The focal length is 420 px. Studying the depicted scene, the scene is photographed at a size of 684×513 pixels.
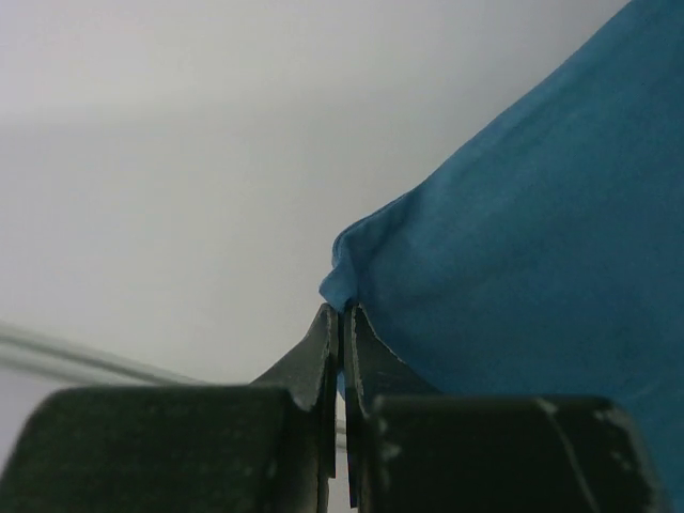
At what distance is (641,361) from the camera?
204 mm

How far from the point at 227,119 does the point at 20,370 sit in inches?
13.83

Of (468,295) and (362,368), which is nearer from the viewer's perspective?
(362,368)

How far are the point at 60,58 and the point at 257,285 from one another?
8.78 inches

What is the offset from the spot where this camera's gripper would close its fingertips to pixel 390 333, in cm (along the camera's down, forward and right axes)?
(1.4, 3.0, 2.0)

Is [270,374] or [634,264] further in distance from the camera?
[634,264]

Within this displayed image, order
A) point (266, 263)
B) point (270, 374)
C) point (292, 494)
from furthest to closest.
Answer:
point (266, 263), point (270, 374), point (292, 494)

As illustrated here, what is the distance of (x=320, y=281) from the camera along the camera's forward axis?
39.9cm

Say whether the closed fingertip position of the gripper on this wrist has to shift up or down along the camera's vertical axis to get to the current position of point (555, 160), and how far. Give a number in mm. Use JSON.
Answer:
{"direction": "up", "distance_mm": 63}

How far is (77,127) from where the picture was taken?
0.288 m

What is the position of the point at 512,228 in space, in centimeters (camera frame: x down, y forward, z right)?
(-1.3, 18.7, 7.4)

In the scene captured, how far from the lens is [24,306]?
38.1 cm

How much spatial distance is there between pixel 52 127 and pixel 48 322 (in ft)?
0.669

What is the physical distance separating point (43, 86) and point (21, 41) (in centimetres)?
2.6

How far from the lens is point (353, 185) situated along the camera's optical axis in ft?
1.106

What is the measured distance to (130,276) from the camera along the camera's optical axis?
37.1 centimetres

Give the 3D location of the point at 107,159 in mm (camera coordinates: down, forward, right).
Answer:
(-72, 304, -176)

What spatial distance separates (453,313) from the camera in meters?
0.188

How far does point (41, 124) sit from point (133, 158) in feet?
0.196

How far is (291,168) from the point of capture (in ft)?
1.052

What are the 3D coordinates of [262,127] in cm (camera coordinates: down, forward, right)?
(-9.3, 29.9, -6.1)

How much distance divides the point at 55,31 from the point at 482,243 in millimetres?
280

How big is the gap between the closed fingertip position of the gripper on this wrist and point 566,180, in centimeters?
12.2

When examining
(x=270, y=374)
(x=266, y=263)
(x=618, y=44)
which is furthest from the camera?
(x=266, y=263)

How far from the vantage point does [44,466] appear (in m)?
0.030

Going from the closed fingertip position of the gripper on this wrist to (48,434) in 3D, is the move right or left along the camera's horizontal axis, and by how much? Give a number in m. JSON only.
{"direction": "left", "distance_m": 0.021}

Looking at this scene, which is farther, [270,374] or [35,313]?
[35,313]
